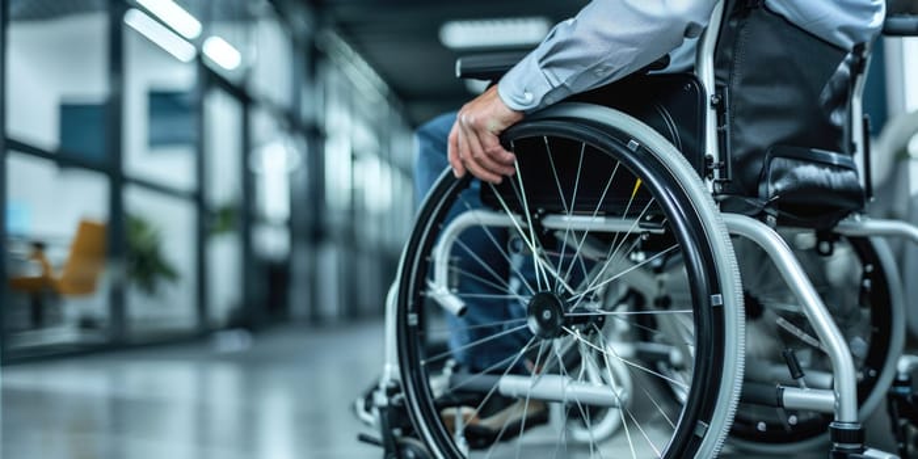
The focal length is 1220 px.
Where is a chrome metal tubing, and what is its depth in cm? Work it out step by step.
Pixel: (809, 311)
Endpoints: (746, 217), (857, 421)
Size in pixels = √((857 − 746)² + (421 − 217)²) = 232 px
Real size ≈ 32.3 cm
Depth = focal length × real size ÷ size in pixels = 1220 × 32.3 ÷ 232 = 169.9 cm
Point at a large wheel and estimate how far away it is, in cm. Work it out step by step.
Pixel: (787, 327)
Endpoints: (769, 450), (858, 238)
Size in pixels = √((858 − 769)² + (450 − 238)²) = 230 px
Real size ≈ 41.8 cm
Depth = focal length × real size ÷ size in pixels = 1220 × 41.8 ÷ 230 = 221.7 cm
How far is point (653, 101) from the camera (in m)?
1.78
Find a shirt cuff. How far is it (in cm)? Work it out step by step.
Pixel: (525, 85)
Endpoints: (513, 109), (537, 60)
Size in pixels = √((537 − 513)² + (109 − 60)²) = 55 px
Real size ≈ 8.0 cm
Depth = focal length × real size ÷ size in pixels = 1220 × 8.0 ÷ 55 = 177.5 cm
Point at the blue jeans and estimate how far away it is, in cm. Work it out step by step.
Pixel: (472, 268)
Endpoints: (430, 121), (501, 370)
Size in pixels = √((501 − 430)² + (370 − 121)²) = 259 px
Real size ≈ 46.0 cm
Depth = focal length × real size ÷ size in pixels = 1220 × 46.0 ÷ 259 = 216.7 cm
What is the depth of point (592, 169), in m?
1.84
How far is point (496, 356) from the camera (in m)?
2.14
